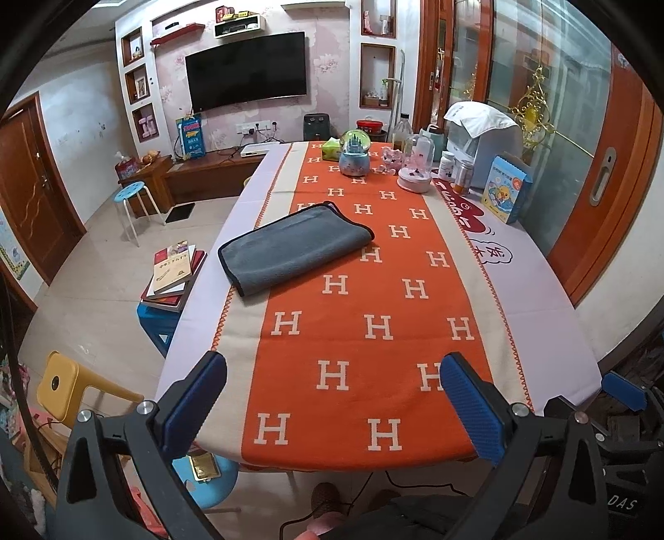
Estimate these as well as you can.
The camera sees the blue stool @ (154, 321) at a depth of 753 mm.
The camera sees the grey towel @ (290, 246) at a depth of 525 mm.
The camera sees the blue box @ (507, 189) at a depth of 583 mm.
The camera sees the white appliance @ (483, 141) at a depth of 608 mm.
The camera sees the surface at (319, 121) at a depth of 1831 mm.
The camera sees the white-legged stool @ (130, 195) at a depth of 1501 mm.
